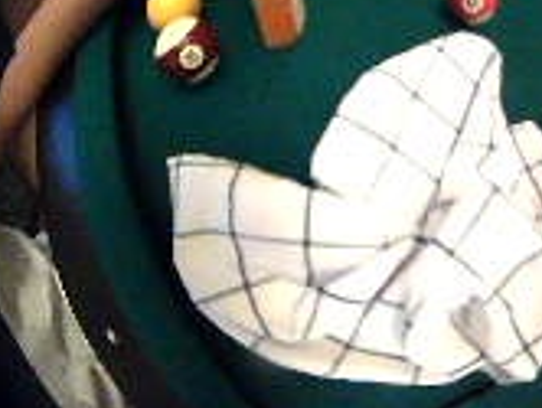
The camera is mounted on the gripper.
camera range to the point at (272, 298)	20.5cm
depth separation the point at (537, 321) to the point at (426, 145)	8.5cm
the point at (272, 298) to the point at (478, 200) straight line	16.7cm
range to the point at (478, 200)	14.5cm
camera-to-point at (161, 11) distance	22.9cm
